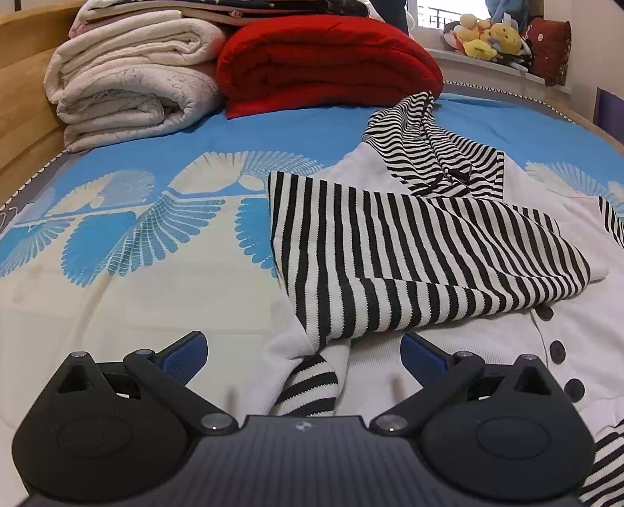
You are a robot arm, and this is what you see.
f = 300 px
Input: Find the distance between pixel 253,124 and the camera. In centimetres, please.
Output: About 62.9 cm.
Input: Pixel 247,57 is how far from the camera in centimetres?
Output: About 58.1 cm.
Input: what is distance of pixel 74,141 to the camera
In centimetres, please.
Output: About 68.4 cm.
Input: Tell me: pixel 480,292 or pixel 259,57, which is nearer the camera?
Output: Pixel 480,292.
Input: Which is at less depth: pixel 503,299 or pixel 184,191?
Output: Pixel 503,299.
